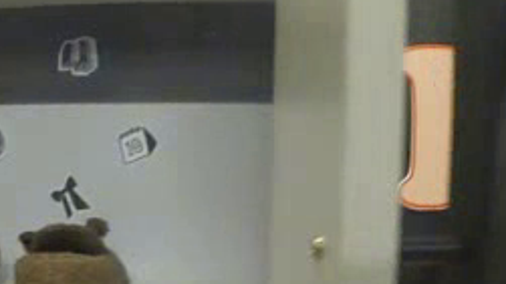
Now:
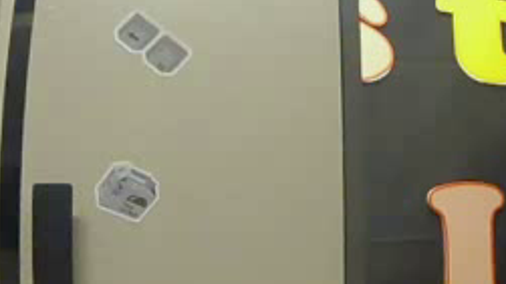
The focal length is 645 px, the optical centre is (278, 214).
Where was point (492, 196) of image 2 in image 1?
[453, 58]
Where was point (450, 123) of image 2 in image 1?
out of view
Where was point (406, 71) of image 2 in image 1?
out of view
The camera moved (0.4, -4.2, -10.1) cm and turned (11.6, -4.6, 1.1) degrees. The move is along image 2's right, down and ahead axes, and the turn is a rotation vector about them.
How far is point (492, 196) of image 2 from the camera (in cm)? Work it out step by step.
In image 1: (453, 58)
Lens distortion: too large to triangulate
Estimated depth ≈ 123.6 cm
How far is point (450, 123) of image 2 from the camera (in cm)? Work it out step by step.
In image 1: out of view, so can't triangulate
Estimated depth ≈ 126.3 cm
